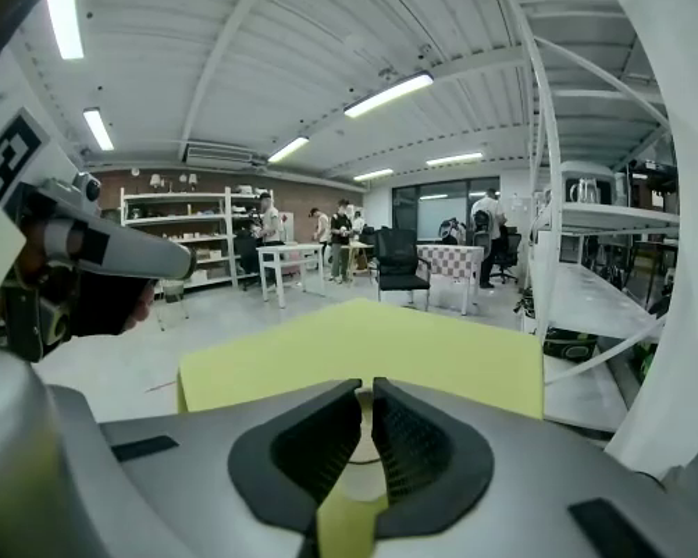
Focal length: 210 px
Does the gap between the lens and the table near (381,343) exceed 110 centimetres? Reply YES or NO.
NO

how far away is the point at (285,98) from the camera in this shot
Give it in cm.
about 233.4 centimetres

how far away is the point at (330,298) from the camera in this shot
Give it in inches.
about 123.1 inches

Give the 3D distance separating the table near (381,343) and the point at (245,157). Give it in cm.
about 464.7 centimetres

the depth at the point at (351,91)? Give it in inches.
about 88.2 inches

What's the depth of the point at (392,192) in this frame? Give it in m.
about 5.143 metres

